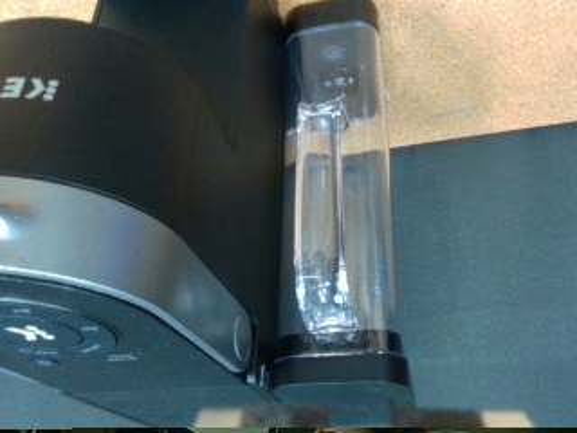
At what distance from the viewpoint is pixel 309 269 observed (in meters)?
0.289

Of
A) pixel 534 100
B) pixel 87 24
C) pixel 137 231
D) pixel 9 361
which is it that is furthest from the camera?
pixel 534 100

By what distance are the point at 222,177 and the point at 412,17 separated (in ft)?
0.886

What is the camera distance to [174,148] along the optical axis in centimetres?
22.8

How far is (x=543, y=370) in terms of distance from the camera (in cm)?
47.7

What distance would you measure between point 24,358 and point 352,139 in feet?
0.762

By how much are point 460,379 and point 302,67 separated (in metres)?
0.301

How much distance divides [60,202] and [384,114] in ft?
0.883

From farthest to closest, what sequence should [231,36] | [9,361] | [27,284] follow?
[231,36], [9,361], [27,284]

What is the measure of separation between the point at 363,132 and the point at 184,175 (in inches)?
7.10

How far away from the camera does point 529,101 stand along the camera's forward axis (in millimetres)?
547

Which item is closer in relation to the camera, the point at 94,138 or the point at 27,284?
the point at 27,284

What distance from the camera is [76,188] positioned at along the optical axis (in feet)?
0.620

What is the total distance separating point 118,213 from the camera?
0.194 metres

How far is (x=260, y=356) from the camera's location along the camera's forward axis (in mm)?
303

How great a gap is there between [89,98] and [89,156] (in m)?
0.025

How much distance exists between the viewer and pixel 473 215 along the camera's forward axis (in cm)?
55.9

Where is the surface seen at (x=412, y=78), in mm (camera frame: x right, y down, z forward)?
(108, -129, 521)

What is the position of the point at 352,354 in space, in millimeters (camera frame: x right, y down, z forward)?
(30, 75, 300)

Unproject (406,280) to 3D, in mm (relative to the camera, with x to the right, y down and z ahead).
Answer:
(107, 64, 545)

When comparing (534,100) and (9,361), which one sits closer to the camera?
(9,361)

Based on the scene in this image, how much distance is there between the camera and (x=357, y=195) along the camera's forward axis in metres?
0.341

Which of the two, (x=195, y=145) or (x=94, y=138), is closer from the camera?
(x=94, y=138)
